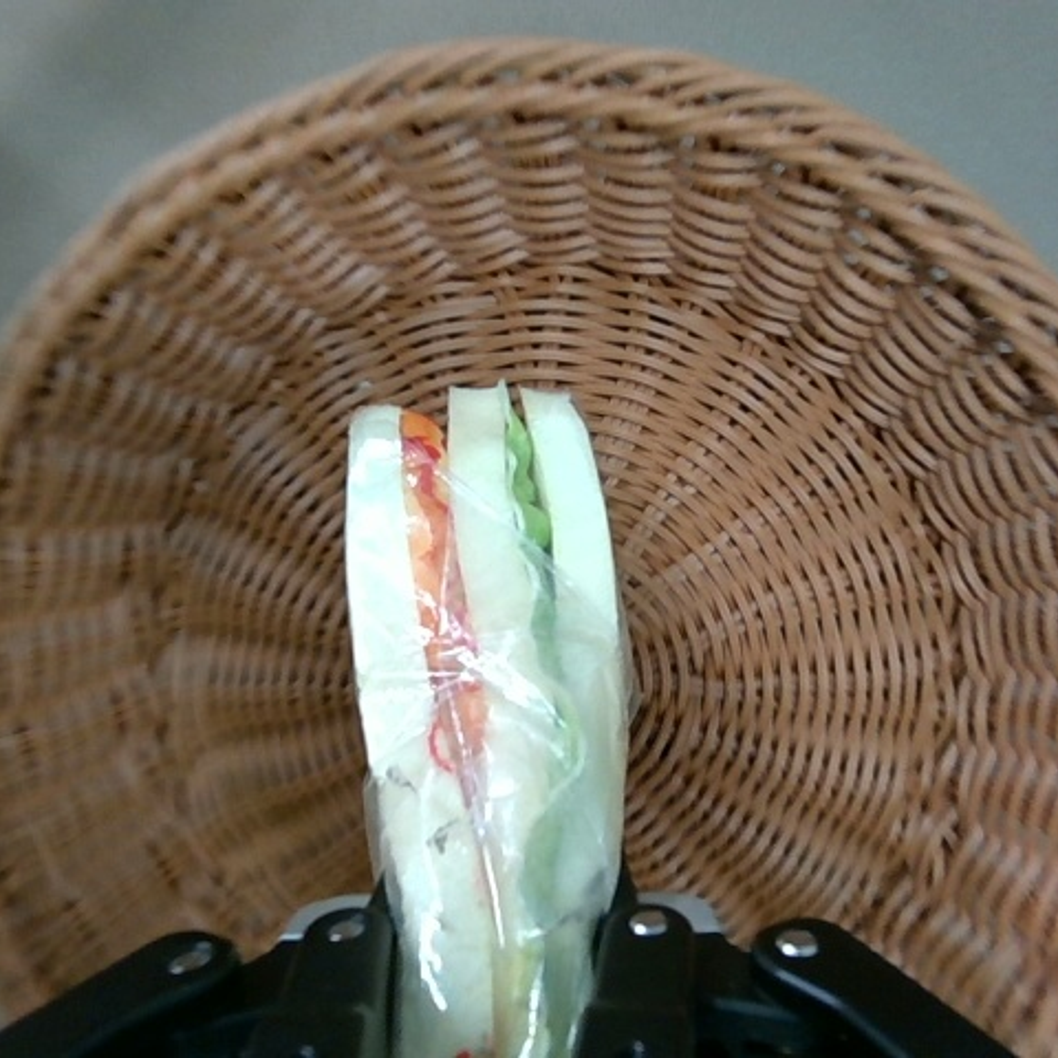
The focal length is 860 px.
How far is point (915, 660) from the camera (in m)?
0.228
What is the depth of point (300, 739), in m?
0.238
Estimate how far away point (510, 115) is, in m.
0.186
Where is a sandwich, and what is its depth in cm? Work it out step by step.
Pixel: (481, 574)
Opposite edges: (364, 733), (623, 711)
Apparent span = sqrt((623 - 364)^2 + (733 - 711)^2) = 260 px
Real span ≈ 4.1 cm
Depth = focal length * real span / apparent span = 860 * 4.1 / 260 = 13.6 cm
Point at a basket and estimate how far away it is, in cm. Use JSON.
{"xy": [922, 732], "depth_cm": 23.0}
